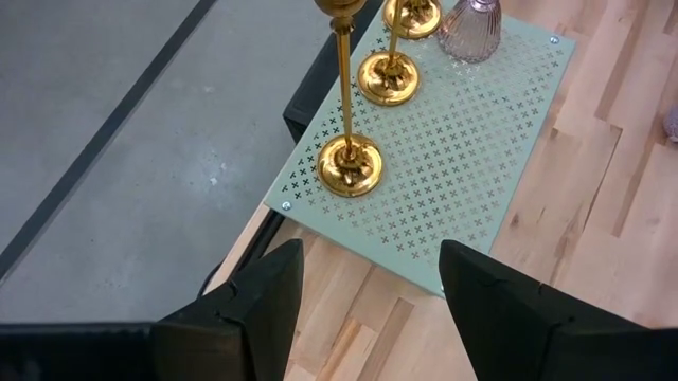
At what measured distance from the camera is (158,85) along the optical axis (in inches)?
59.85

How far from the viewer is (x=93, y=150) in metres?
1.456

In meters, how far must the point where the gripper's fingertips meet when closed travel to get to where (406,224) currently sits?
0.231

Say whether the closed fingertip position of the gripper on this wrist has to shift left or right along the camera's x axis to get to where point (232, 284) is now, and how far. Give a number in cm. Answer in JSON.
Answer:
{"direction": "left", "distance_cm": 3.4}

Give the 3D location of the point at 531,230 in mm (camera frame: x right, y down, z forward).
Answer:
(255, 49, 459)

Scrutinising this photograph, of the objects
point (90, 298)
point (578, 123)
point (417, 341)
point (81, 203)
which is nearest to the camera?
point (417, 341)

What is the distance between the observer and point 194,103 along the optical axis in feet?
4.863

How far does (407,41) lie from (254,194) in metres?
1.066

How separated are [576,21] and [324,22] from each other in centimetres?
121.0

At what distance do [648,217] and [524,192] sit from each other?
16.2cm

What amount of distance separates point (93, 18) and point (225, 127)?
0.935m

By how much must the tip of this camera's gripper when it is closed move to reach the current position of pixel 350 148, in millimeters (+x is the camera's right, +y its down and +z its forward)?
(-2, -61, 212)

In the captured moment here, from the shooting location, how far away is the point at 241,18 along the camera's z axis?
158.5 centimetres

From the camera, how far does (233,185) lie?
136.9 centimetres

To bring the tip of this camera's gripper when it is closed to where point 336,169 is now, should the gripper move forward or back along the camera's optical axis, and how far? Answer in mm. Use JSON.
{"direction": "forward", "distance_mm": 229}

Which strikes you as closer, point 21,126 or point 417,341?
point 417,341

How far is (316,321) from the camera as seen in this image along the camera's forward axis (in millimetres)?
444

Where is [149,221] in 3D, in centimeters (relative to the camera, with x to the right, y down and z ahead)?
(-76.3, 11.1, 135.5)

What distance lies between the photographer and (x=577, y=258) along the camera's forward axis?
44.5 cm

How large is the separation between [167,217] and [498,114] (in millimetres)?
1323

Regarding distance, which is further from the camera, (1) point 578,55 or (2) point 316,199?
(1) point 578,55

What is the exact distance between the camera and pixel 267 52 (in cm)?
152.4

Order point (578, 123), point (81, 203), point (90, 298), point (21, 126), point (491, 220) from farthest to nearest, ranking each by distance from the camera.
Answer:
point (21, 126)
point (81, 203)
point (90, 298)
point (578, 123)
point (491, 220)

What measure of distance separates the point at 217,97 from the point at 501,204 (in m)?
1.406

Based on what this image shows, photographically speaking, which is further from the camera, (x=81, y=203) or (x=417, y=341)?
(x=81, y=203)

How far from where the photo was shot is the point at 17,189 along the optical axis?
143.1 cm

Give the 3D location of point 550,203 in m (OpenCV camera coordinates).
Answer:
(0.285, 0.013, 0.466)
